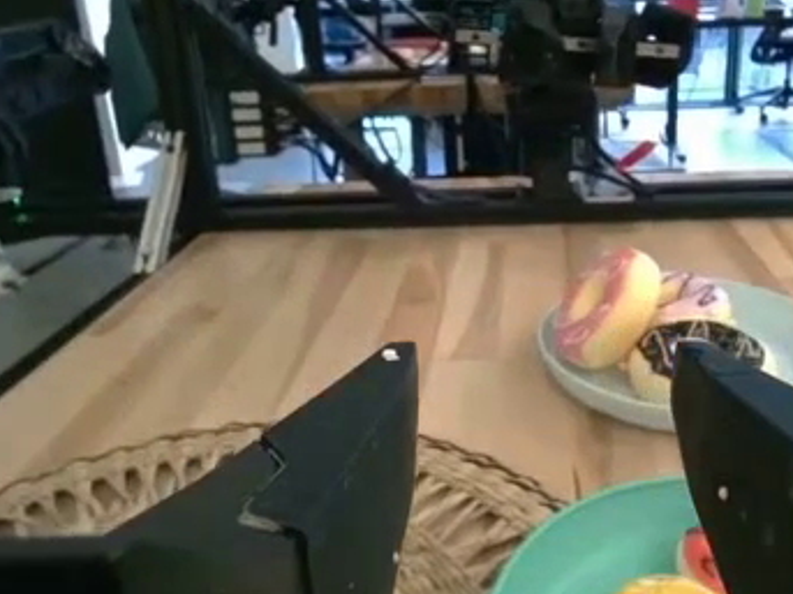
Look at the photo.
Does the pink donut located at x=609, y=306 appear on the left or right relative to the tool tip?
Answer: My answer: right.
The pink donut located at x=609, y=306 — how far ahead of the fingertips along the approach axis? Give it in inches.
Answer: Roughly 12.5 inches.
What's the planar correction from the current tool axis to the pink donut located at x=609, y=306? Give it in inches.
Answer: It's 2.4 inches right and 5.3 inches down in the gripper's frame.
